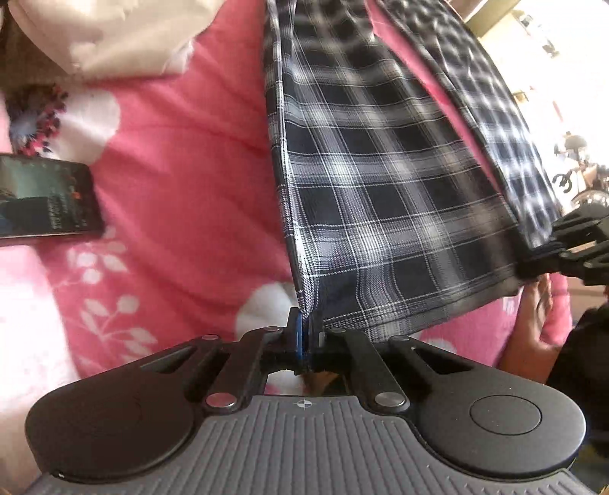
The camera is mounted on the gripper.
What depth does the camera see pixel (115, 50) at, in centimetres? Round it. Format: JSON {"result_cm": 18}
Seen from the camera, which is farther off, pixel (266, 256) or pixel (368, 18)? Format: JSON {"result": "pixel (368, 18)"}
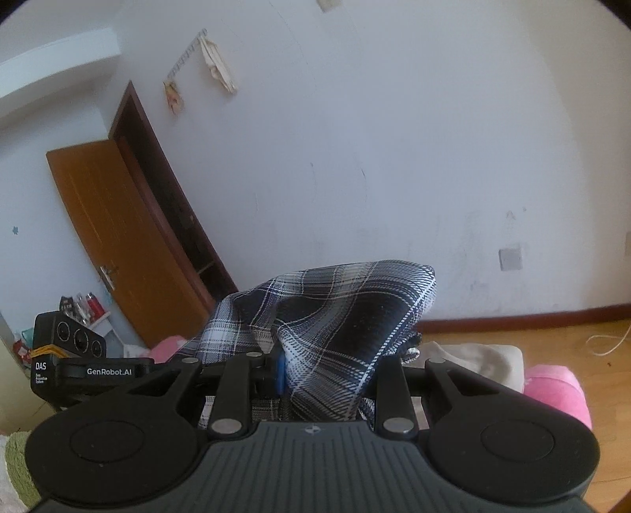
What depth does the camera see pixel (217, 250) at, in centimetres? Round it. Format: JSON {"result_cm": 173}
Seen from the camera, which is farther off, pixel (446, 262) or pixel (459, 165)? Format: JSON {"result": "pixel (446, 262)"}
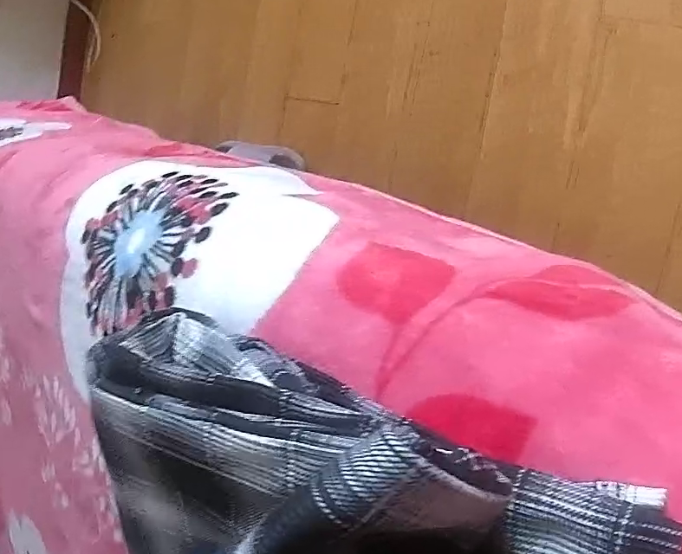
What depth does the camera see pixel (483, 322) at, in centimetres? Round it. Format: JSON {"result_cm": 22}
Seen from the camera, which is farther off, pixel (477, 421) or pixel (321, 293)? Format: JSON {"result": "pixel (321, 293)"}
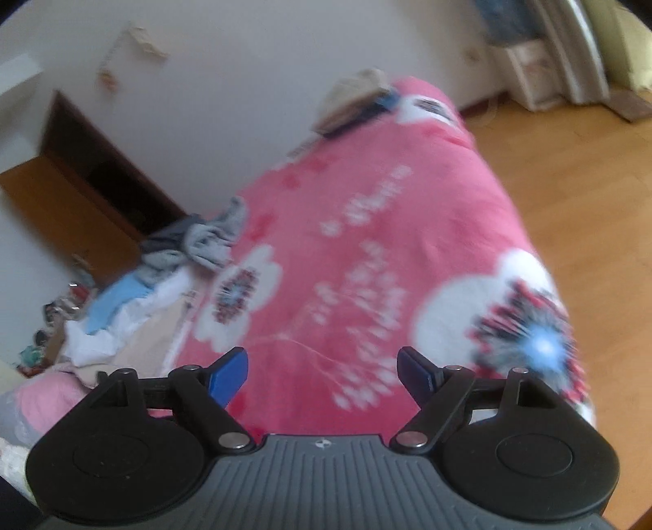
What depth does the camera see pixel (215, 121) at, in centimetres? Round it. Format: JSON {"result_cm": 150}
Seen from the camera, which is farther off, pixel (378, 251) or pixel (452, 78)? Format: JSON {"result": "pixel (452, 78)"}
